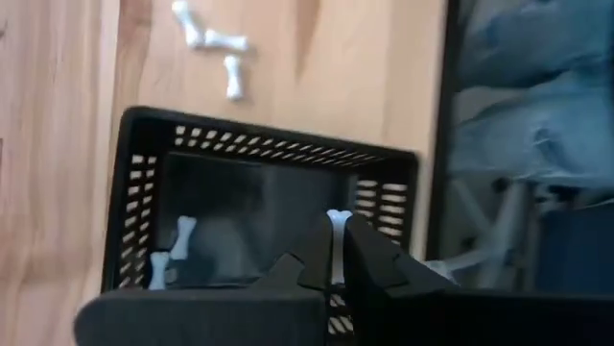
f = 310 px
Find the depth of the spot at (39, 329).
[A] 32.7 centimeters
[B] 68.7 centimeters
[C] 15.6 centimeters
C
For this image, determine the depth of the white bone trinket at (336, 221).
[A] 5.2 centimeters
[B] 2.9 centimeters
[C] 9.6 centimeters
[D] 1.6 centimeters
C
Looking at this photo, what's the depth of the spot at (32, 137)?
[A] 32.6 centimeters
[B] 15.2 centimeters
B
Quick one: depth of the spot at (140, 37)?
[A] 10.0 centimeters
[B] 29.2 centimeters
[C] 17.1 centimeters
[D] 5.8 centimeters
C
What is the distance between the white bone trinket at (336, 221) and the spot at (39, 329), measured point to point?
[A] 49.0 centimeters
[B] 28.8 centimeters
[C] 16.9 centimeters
C
